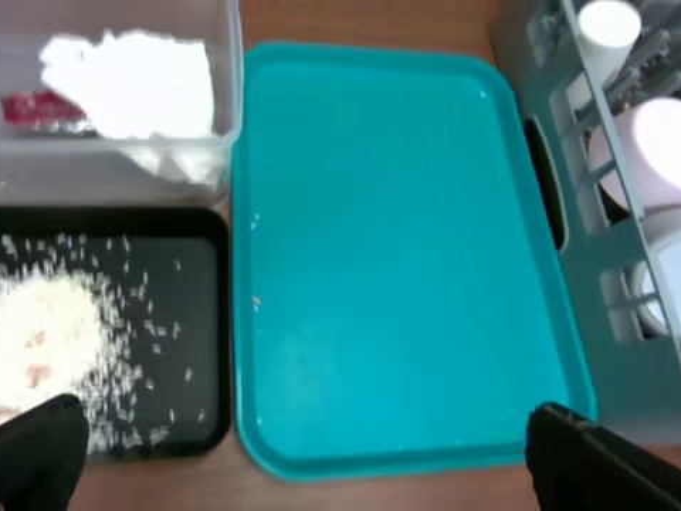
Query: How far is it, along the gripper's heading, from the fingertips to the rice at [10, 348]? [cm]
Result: 20.7
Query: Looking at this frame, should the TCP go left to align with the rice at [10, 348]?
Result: yes
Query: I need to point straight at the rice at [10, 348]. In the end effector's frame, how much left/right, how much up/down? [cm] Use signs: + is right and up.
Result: (-22.5, -14.1)
